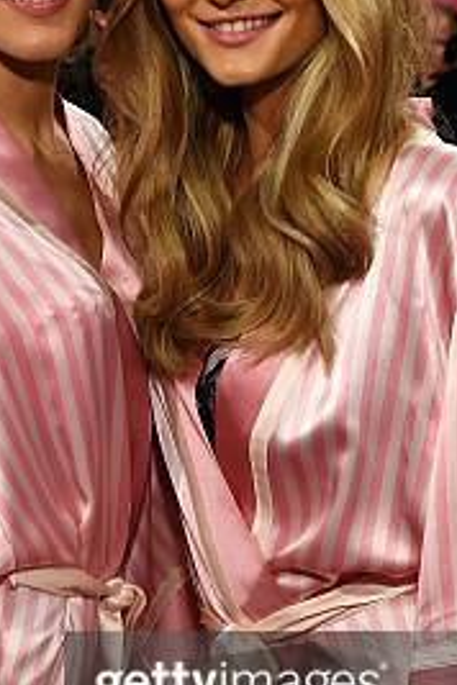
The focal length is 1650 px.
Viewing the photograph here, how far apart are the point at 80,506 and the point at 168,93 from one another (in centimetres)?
41

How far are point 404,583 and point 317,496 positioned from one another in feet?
0.37

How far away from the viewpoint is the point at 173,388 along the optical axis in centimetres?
152

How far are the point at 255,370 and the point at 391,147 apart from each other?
0.23m

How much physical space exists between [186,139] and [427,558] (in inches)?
18.7

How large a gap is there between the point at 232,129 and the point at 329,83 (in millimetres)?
170

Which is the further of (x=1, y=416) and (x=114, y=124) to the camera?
(x=114, y=124)

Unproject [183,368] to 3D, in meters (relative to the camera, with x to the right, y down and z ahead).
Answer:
(-0.04, 0.02, 1.51)

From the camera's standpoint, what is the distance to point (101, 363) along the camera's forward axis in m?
1.48

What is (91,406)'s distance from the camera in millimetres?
1473

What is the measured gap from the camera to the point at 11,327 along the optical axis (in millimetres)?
1425

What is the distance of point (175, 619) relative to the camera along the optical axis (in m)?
1.60

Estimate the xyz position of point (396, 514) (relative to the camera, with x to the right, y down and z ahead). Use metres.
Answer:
(0.14, 0.15, 1.42)

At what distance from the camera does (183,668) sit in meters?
1.56

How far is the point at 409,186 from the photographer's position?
143 centimetres

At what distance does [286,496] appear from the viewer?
1.43 meters

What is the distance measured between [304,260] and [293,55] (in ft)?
0.64

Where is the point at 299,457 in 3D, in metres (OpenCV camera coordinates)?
(0.06, 0.10, 1.40)

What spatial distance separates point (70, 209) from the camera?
5.18 feet
